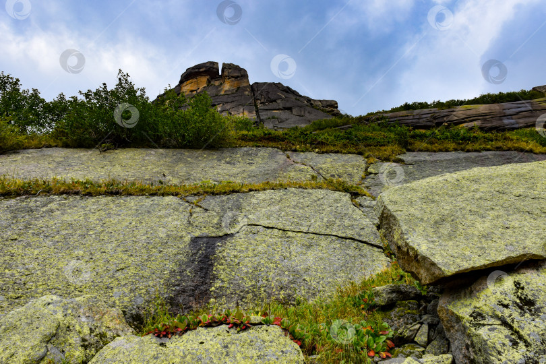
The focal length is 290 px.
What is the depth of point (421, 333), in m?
4.035
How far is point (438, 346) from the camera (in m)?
3.781
